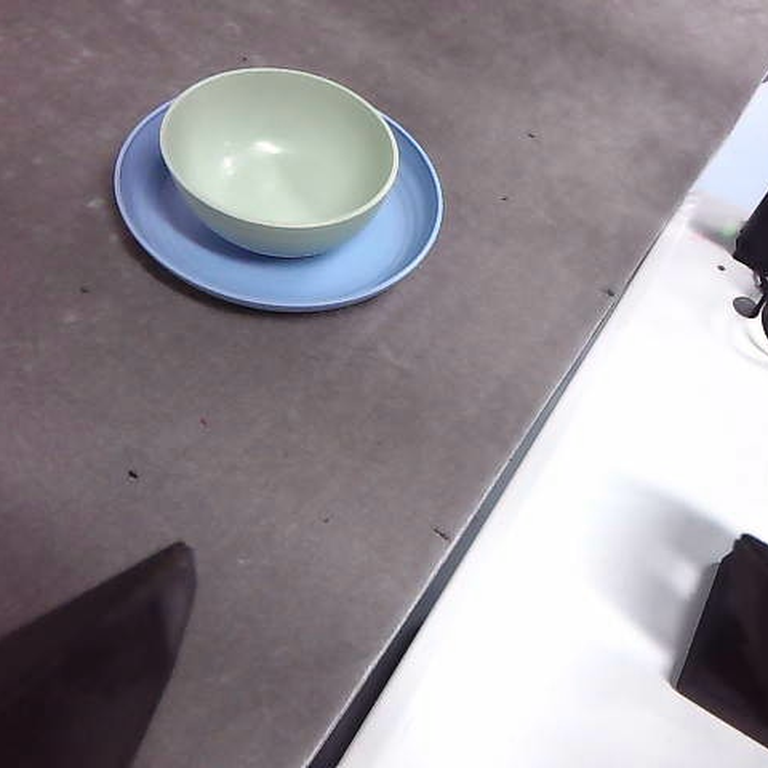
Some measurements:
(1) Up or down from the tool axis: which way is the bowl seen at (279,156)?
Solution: up
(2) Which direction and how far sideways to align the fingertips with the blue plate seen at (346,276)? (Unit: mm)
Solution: 77 mm to the left
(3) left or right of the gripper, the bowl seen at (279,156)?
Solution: left
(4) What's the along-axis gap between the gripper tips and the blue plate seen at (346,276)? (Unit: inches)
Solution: roughly 13.7 in
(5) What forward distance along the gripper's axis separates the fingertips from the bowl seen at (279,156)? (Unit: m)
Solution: roughly 0.405 m
